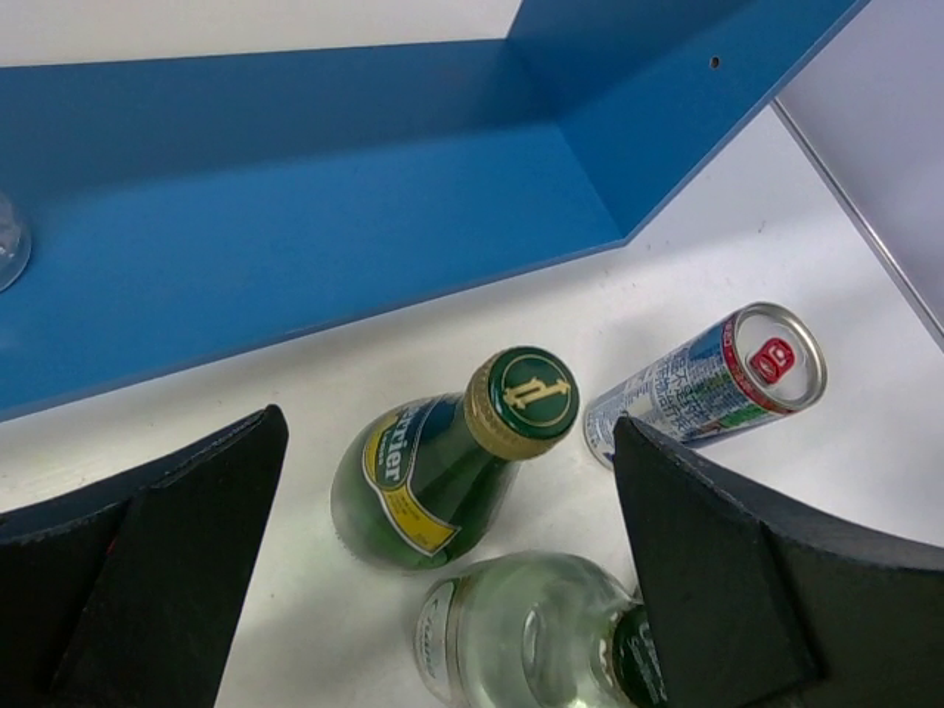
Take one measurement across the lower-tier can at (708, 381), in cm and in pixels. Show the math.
Physical size: about 13.7 cm
Edge pixels: (585, 427), (816, 342)
Size in pixels = sqrt((816 - 585)^2 + (427 - 342)^2) = 246 px
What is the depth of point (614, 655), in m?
0.147
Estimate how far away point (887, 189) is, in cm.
59.5
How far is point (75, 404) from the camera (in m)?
0.276
